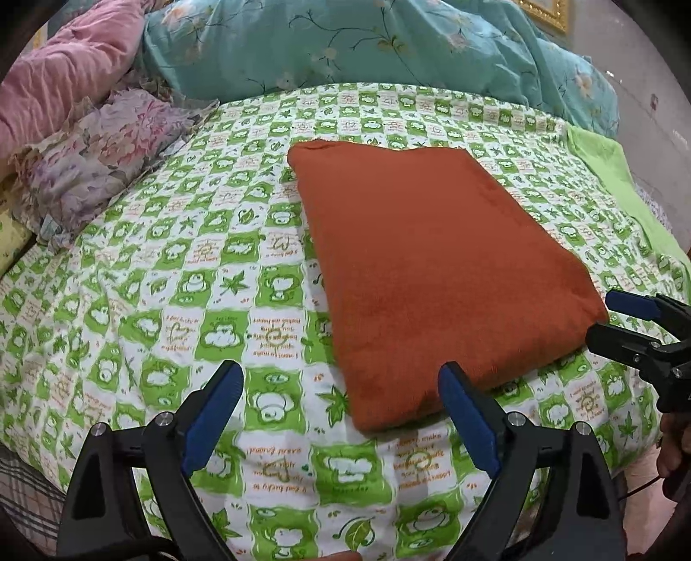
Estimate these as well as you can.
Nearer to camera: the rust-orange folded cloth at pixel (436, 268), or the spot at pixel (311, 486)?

The spot at pixel (311, 486)

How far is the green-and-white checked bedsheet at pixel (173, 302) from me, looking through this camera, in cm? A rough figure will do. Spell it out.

Twenty centimetres

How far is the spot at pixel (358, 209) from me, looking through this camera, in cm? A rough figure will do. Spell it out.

Twenty-two centimetres

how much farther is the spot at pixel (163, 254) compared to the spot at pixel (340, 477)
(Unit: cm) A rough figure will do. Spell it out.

Twelve centimetres

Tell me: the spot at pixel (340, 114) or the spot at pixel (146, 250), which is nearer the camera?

The spot at pixel (146, 250)

